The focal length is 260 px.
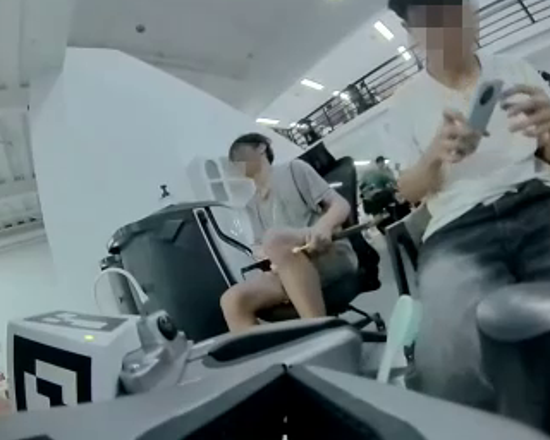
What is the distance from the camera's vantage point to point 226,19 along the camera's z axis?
4.80m

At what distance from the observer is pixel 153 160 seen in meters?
2.55

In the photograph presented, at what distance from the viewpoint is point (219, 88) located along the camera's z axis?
21.912ft

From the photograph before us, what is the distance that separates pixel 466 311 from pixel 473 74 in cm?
60.9

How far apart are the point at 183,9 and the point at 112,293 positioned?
5402mm

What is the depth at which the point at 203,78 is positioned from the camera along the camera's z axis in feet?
20.60

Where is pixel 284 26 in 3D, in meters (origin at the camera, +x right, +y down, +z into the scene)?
(0.161, -4.519, 5.320)

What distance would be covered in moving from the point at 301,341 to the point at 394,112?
0.76 metres

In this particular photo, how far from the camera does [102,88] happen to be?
2355 millimetres

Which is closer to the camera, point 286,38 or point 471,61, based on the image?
point 471,61

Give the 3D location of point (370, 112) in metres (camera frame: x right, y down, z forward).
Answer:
(2.048, -2.371, 5.240)

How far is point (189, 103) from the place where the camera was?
3182 mm

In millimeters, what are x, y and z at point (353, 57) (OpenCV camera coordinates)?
(1929, -4176, 5884)

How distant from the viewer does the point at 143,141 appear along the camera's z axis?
8.319 feet

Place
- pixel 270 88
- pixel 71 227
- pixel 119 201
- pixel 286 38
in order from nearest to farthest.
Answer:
pixel 71 227 < pixel 119 201 < pixel 286 38 < pixel 270 88

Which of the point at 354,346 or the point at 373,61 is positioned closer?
the point at 354,346

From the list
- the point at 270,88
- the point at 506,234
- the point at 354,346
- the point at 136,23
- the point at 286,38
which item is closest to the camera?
the point at 354,346

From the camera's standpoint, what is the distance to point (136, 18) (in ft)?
12.87

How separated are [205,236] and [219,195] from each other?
5.117 feet

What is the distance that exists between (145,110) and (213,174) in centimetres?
107.2

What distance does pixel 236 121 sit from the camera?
3735mm

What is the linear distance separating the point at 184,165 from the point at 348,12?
5.37m
